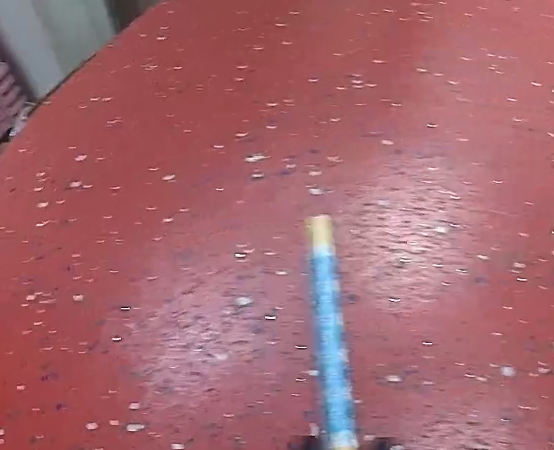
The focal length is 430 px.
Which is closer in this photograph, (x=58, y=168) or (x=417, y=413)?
(x=417, y=413)

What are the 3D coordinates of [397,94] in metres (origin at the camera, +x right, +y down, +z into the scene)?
(0.057, -0.068, 0.206)

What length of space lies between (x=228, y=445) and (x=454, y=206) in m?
0.120

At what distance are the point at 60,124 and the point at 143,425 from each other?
0.185 meters

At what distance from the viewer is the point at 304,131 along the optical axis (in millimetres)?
194

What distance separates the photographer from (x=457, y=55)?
0.229 metres

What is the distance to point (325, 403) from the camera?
0.121 m

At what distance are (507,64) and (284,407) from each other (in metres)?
0.230

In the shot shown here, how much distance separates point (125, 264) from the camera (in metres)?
0.162

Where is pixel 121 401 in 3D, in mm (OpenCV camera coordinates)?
(-53, 55, 129)

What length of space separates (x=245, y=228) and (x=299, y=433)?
0.078 meters

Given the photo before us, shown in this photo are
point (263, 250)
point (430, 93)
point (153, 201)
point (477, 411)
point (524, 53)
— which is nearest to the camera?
point (477, 411)

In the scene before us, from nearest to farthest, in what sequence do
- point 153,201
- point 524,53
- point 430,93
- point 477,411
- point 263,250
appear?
point 477,411 → point 263,250 → point 153,201 → point 430,93 → point 524,53

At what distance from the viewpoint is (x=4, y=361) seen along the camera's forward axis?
0.475 ft

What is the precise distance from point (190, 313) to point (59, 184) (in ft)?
0.359

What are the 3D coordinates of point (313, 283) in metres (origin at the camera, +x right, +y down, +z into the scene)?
(0.012, 0.020, 0.145)

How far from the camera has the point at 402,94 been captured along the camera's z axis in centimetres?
20.6

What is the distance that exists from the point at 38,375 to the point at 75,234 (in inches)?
2.43

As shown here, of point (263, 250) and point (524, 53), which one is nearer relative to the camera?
point (263, 250)

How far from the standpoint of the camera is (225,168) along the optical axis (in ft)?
0.606

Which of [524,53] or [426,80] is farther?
[524,53]

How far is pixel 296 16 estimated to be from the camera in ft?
0.884

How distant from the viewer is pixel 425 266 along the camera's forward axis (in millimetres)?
146
